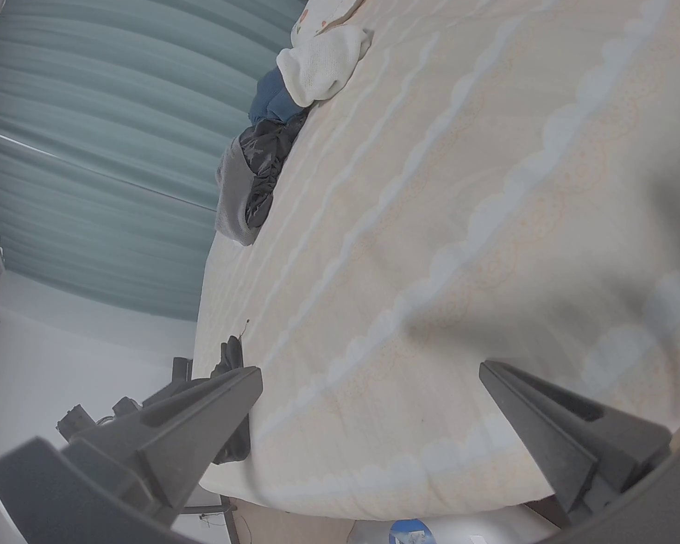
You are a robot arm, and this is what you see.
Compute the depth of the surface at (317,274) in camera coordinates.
22.7 cm
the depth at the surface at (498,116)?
9.6 cm
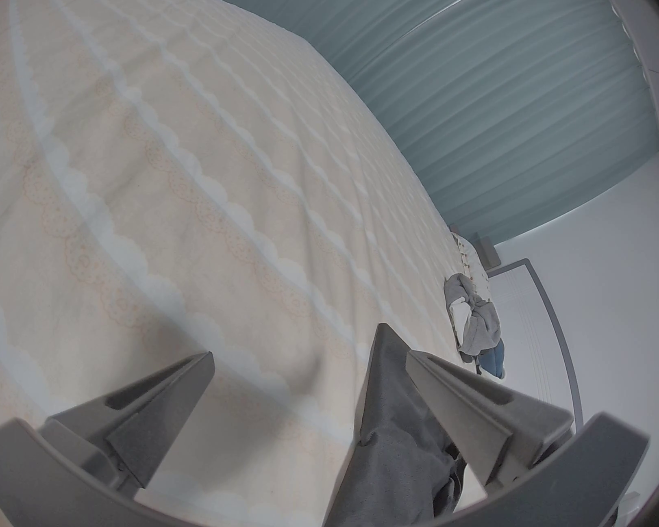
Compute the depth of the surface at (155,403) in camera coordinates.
4.3 cm
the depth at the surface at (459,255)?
118.3 cm
